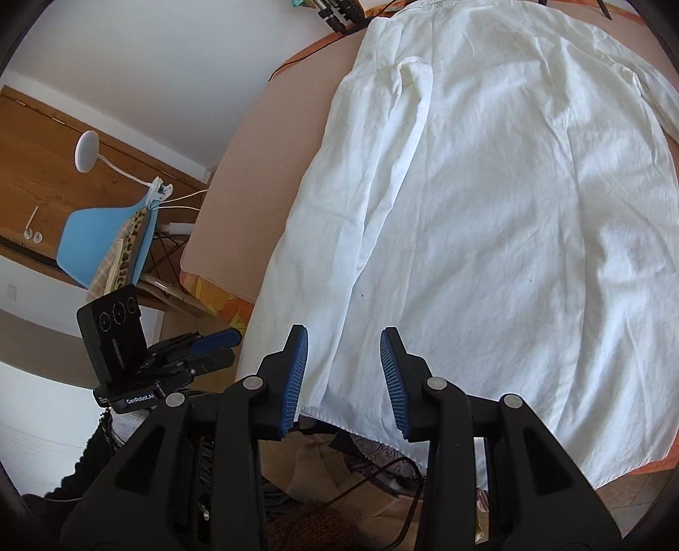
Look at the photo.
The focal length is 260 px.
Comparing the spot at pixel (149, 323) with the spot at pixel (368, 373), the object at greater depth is the spot at pixel (149, 323).
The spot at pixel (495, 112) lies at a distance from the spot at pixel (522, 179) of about 65 mm.
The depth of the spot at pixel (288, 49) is 486 mm.
